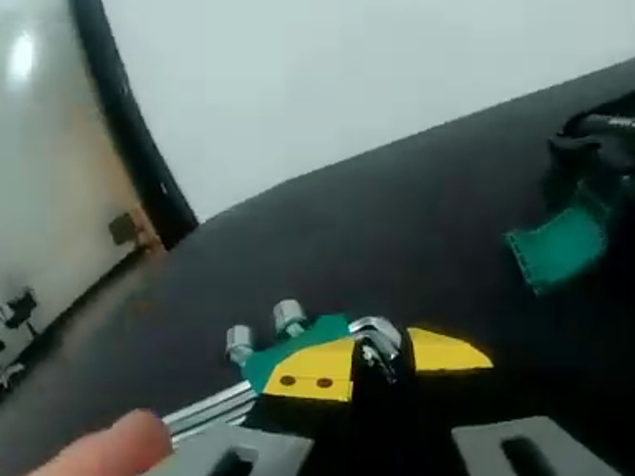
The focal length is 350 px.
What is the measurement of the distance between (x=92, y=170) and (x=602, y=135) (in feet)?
2.053

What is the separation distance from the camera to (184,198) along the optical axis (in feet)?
1.722

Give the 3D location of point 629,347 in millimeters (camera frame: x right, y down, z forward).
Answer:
(87, 37, 68)

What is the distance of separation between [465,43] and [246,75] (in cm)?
28.8

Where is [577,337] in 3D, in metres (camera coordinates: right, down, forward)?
(0.078, 0.035, 0.084)

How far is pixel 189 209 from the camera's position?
0.532 metres

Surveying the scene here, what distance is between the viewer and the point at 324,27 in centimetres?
37.8

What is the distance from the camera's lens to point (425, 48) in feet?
1.215

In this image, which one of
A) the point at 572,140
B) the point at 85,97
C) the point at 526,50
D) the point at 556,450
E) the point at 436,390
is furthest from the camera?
the point at 85,97

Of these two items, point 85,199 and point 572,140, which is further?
point 85,199

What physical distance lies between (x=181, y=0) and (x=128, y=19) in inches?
4.05

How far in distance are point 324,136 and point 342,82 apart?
0.249 ft

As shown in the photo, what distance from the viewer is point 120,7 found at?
0.396 metres

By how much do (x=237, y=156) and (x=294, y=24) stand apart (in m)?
0.197

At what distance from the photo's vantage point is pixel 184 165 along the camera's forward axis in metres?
0.498

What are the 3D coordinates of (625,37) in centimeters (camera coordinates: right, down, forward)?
(43.4, -27.1, 28.9)

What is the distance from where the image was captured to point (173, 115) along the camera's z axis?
1.524ft

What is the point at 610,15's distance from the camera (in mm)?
282

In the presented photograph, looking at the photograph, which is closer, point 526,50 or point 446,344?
point 446,344

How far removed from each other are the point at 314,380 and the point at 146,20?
53.4cm

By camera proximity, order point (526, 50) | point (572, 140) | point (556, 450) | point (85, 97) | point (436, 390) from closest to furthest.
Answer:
point (556, 450) → point (436, 390) → point (572, 140) → point (526, 50) → point (85, 97)

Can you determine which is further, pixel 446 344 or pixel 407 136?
pixel 407 136

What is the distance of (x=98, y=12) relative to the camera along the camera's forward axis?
39.6 centimetres
